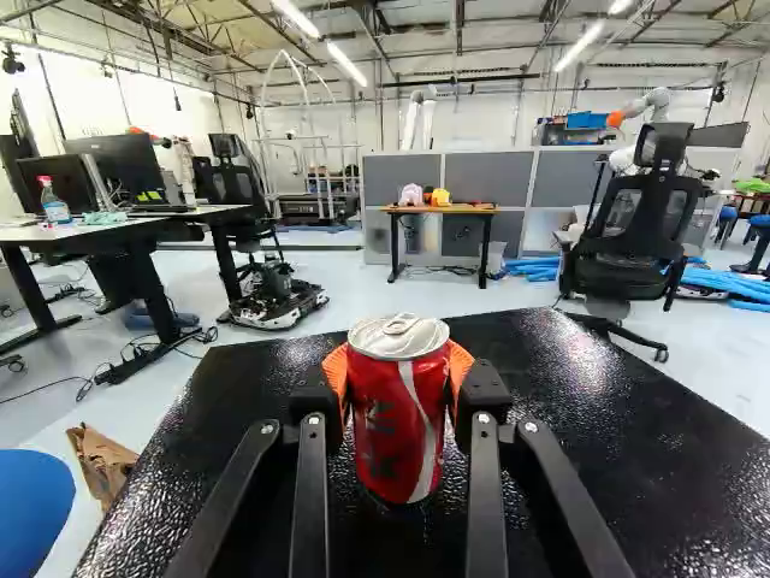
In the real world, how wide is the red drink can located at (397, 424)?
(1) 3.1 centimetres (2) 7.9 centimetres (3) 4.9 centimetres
3
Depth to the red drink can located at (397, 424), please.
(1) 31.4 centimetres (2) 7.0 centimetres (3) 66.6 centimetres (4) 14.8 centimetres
4
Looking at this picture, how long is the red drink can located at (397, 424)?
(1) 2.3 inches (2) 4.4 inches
2
